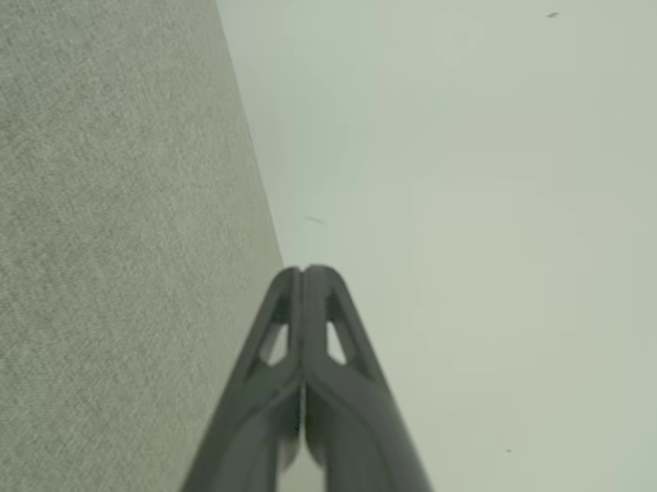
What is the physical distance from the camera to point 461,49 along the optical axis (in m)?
0.50

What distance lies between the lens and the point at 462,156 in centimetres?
52.8

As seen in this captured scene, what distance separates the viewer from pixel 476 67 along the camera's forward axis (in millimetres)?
503

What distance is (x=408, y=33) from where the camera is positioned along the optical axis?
0.50 meters
